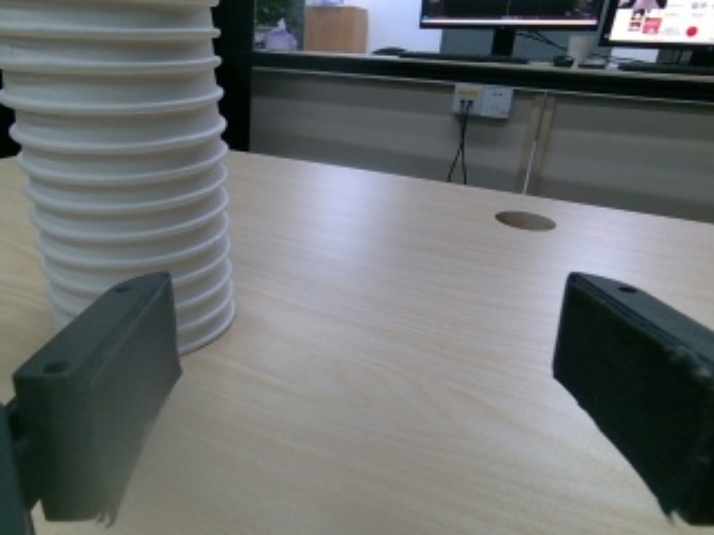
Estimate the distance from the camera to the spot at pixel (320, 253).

340 millimeters.

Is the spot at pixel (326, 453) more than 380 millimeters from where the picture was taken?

No.

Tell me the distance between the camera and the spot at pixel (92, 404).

64 millimeters.

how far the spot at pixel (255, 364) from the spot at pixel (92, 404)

157 millimeters.

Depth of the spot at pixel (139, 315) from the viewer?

79 millimeters.

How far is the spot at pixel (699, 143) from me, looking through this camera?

1383 millimeters.

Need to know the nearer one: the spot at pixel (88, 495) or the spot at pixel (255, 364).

The spot at pixel (88, 495).

